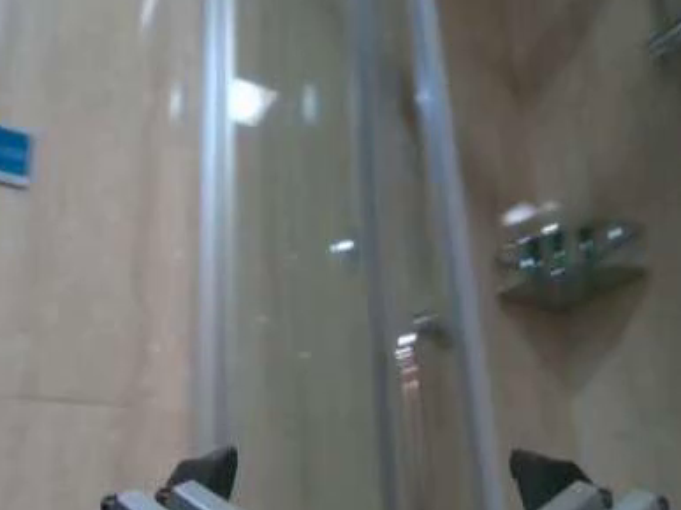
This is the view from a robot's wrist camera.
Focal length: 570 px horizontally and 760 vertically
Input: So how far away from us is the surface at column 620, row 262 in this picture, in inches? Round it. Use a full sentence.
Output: The distance from the camera to the surface at column 620, row 262 is 48 in.
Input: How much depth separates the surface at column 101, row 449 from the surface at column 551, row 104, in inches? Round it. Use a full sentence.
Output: The extra depth of the surface at column 551, row 104 over the surface at column 101, row 449 is 30 in.
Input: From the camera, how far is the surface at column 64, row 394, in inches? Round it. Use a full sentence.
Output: The surface at column 64, row 394 sits 28 in from the camera.
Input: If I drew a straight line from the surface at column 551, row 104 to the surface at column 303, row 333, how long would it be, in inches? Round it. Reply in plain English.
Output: Straight-line distance, the surface at column 551, row 104 to the surface at column 303, row 333: 38 in.
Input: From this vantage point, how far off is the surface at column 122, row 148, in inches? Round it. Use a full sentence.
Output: The range from the camera to the surface at column 122, row 148 is 33 in.
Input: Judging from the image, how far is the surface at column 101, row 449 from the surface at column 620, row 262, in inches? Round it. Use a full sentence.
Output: distance from the surface at column 101, row 449 to the surface at column 620, row 262 is roughly 41 in
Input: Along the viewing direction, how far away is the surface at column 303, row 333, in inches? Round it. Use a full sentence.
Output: The distance from the camera to the surface at column 303, row 333 is 32 in.
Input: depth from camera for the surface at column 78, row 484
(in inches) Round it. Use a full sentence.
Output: By my estimate, the surface at column 78, row 484 is 27 in from the camera.
